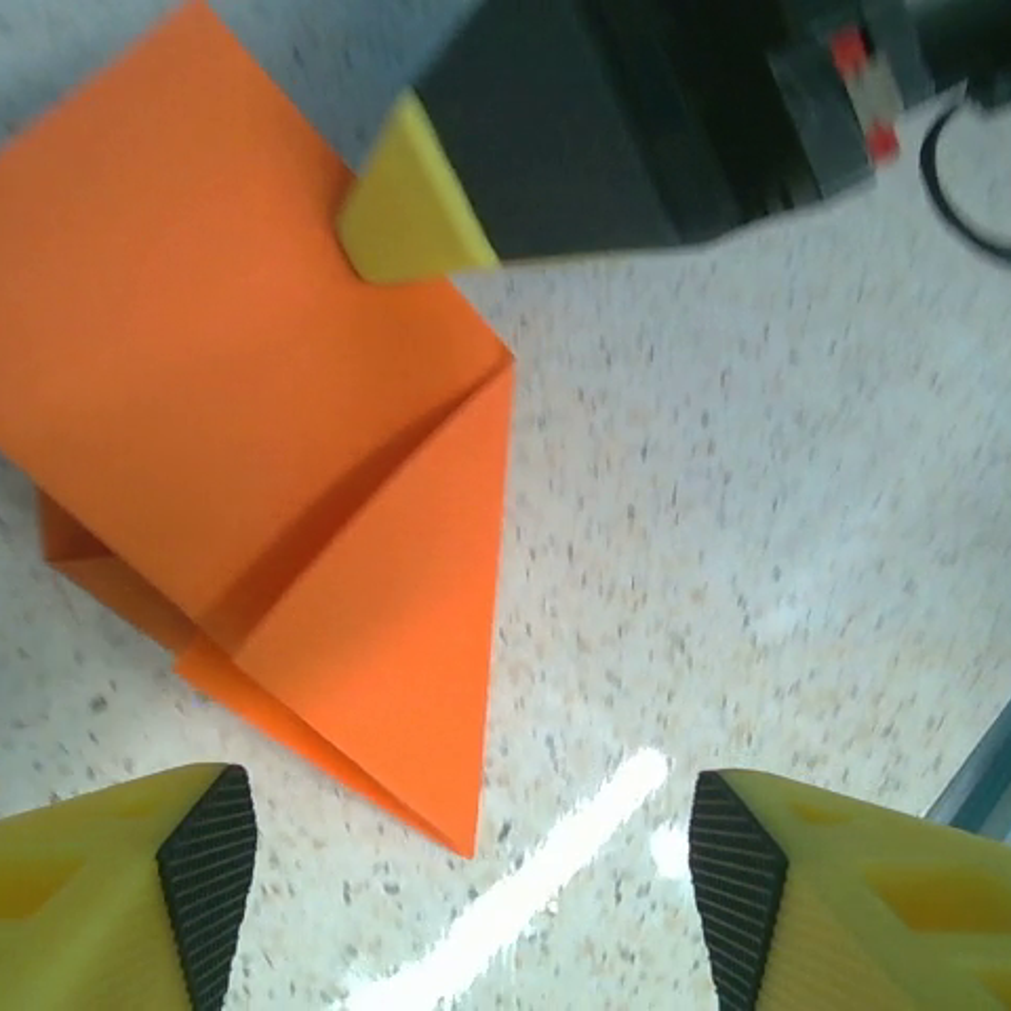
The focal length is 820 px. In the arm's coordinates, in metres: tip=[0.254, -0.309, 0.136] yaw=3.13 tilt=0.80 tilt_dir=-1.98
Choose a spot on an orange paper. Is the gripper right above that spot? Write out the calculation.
Orange paper: at (258, 437)
Spot straight below the gripper: (297, 758)
Gap right in the image ≈ -0.019 m
Gap up in the image ≈ 0.066 m
Image right, in the arm's axes = (cos(yaw), sin(yaw)) = (cos(3.13), sin(3.13)) = (-1.000, 0.012)
Image up, in the arm's axes = (-sin(yaw), cos(yaw)) = (-0.012, -1.000)
Move = gap right × image right + gap up × image up = -0.019 × (-1.000, 0.012) + 0.066 × (-0.012, -1.000) = (0.018, -0.066) m
Target = tip + move = (0.254, -0.309) + (0.018, -0.066) = (0.272, -0.375) m
Distance to move = √(0.018² + (-0.066)²) = 0.068 m
Lined up (within 0.02 m)? 0.068 ≥ 0.02, so no
